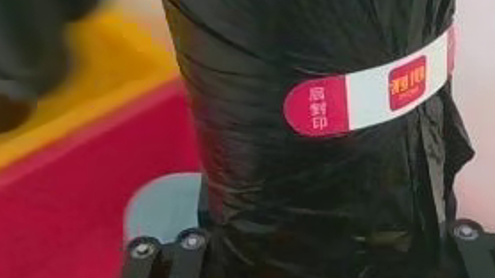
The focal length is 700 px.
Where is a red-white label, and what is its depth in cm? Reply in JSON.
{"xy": [374, 91], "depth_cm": 10.6}
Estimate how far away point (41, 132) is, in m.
0.317
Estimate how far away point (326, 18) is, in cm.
9.7
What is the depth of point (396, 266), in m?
0.130
